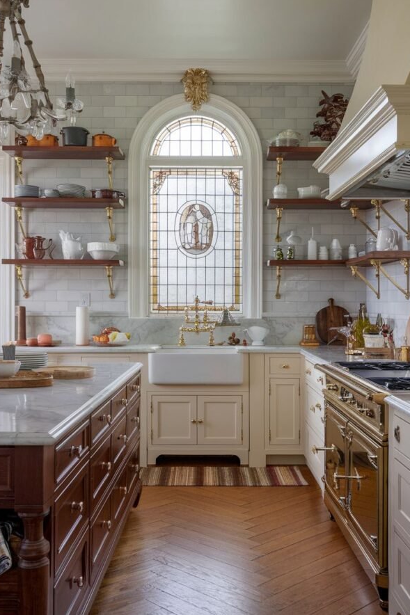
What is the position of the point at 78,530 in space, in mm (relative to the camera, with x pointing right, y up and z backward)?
(-434, -763, -1935)

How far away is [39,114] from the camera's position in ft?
8.54

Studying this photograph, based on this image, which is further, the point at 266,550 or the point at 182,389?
the point at 182,389

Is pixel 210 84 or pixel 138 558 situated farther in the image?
pixel 210 84

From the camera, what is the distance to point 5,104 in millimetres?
4554

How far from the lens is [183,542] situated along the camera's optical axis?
3.00 m

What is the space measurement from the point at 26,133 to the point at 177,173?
4.51 feet

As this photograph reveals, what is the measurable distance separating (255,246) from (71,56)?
2277 millimetres

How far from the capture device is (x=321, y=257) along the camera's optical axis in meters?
4.84

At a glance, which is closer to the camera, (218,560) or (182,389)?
(218,560)

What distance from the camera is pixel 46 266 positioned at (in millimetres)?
4975

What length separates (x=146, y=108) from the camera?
4.97m

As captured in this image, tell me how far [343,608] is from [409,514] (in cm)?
62

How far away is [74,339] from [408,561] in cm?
355

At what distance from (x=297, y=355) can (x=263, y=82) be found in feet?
8.01

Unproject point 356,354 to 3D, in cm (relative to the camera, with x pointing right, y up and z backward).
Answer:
(105, -33, -390)

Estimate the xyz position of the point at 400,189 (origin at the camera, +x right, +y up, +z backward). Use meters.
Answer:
(1.14, 0.69, -3.24)

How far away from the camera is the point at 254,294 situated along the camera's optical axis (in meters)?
4.98

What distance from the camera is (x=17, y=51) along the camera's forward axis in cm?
239

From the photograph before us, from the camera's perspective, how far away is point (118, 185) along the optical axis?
4.98 m

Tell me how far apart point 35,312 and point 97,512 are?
10.0 feet
